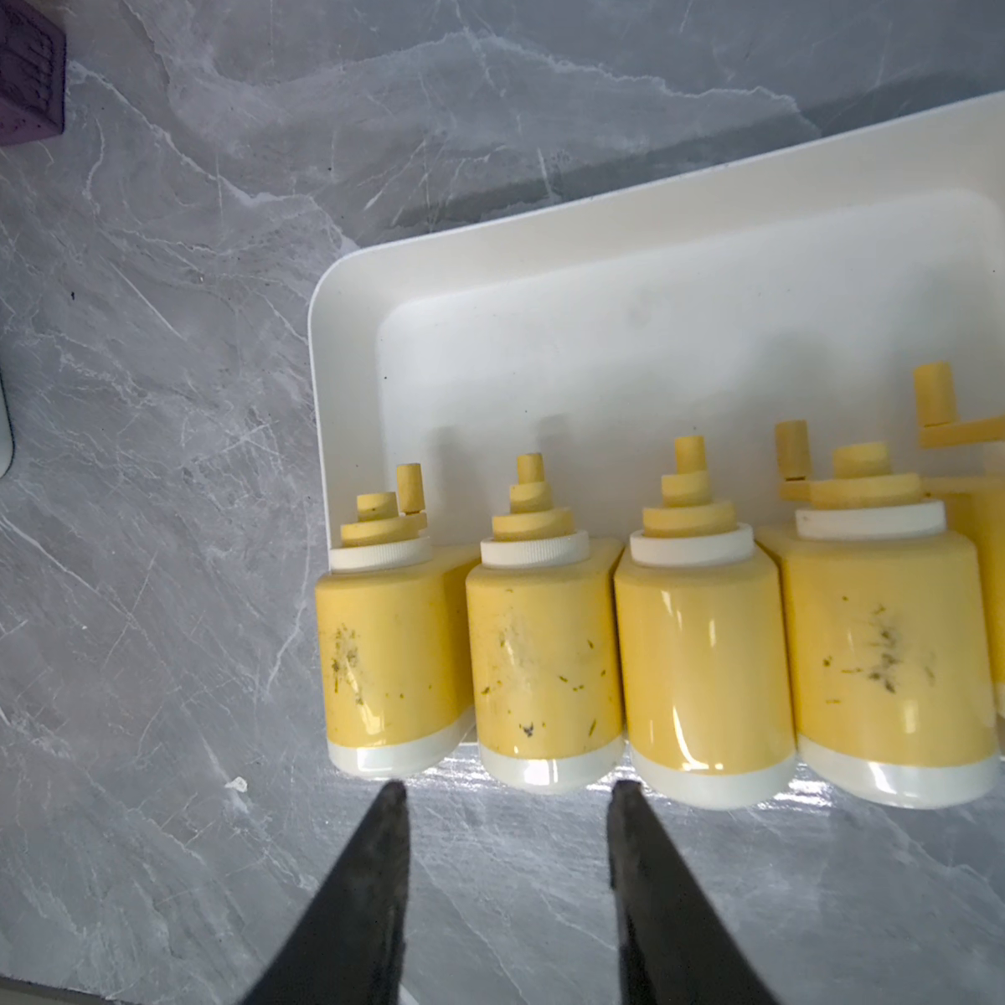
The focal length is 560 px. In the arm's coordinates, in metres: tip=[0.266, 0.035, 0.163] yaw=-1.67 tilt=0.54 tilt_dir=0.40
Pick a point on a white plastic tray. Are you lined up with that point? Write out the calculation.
White plastic tray: at (731, 298)
Where the gripper would land: (581, 681)
Offset right in the image ≈ 0.046 m
Offset up in the image ≈ 0.124 m
Image right, in the arm's axes = (cos(yaw), sin(yaw)) = (cos(-1.67), sin(-1.67)) = (-0.099, -0.995)
Image up, in the arm's axes = (-sin(yaw), cos(yaw)) = (0.995, -0.099)
Move = offset right × image right + offset up × image up = 0.046 × (-0.099, -0.995) + 0.124 × (0.995, -0.099) = (0.119, -0.058) m
New position = tip + move = (0.266, 0.035) + (0.119, -0.058) = (0.385, -0.023) m
Length of the move = √(0.119² + (-0.058)²) = 0.132 m
Lined up (within 0.02 m)? 0.132 ≥ 0.02, so no
